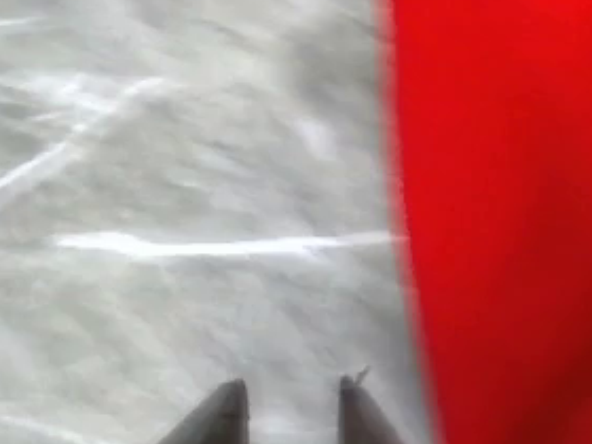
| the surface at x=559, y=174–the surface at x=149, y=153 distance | 8.3 centimeters. |
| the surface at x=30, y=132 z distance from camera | 17.9 centimeters. |
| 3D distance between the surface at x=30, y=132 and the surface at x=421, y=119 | 8.2 centimeters. |
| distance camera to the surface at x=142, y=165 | 17.8 centimeters. |
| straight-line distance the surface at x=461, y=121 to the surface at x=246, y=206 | 4.8 centimeters. |
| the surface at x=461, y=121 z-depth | 16.0 centimeters. |
